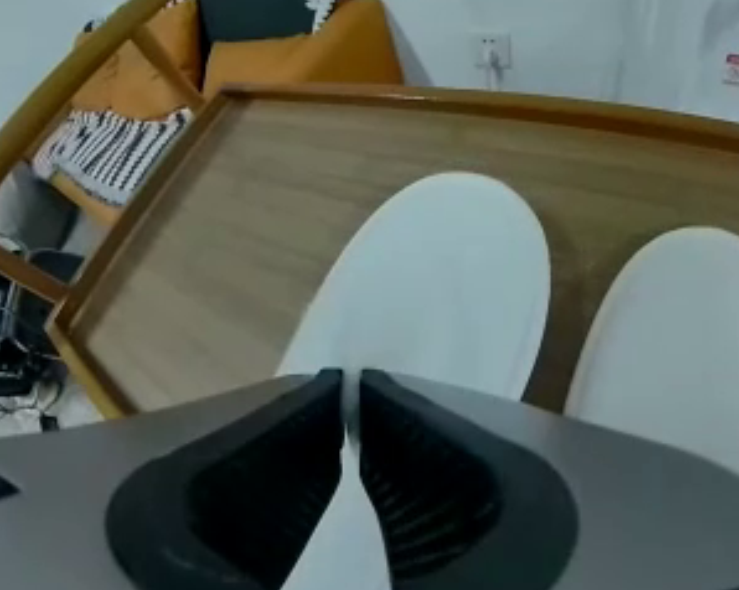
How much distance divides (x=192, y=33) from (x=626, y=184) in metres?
1.14

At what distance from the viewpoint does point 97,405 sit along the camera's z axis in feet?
0.74

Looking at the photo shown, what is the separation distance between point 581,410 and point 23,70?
2.71 m

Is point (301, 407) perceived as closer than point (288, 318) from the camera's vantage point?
Yes

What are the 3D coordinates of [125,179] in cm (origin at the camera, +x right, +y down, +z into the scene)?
(-69.5, -29.3, 90.3)

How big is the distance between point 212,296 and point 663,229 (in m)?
0.28

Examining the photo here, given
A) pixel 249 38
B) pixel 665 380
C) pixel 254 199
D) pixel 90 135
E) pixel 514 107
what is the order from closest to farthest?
pixel 665 380 → pixel 514 107 → pixel 254 199 → pixel 249 38 → pixel 90 135

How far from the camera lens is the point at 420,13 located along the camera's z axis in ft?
2.16

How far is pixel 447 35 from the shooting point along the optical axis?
2.247 feet

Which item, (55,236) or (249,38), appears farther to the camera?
(55,236)

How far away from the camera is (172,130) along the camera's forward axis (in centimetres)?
91.0

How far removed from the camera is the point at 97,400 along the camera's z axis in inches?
8.89

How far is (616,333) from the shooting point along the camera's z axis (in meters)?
0.15

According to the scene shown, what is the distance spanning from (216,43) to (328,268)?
997 millimetres

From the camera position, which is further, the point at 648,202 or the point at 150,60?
the point at 150,60

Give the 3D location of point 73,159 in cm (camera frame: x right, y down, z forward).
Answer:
(-109.7, -43.5, 108.5)

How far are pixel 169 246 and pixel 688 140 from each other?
37.5cm

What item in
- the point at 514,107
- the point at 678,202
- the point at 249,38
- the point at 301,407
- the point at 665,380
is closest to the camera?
the point at 301,407

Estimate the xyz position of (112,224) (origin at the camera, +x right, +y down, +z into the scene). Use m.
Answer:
(-0.240, -0.055, 0.304)

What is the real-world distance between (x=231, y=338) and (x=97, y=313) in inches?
5.92

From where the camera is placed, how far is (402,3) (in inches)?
25.60

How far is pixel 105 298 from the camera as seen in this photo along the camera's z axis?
287 millimetres

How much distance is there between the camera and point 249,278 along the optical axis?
0.25 meters
